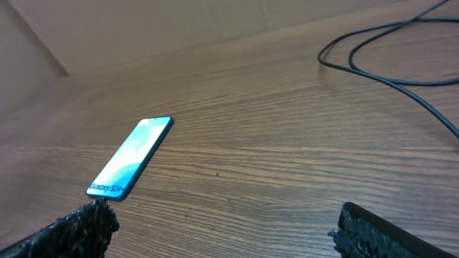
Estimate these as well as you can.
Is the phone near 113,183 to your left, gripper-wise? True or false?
true

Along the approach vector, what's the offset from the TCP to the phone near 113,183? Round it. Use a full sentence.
Projected onto the approach axis, the distance from the fingertips to the phone near 113,183 comes to 0.19 m.

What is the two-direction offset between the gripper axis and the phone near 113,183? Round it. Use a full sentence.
In the gripper's own frame, pointing the fingers straight at the phone near 113,183 calls for a shift of 0.16 m to the left and 0.13 m down.

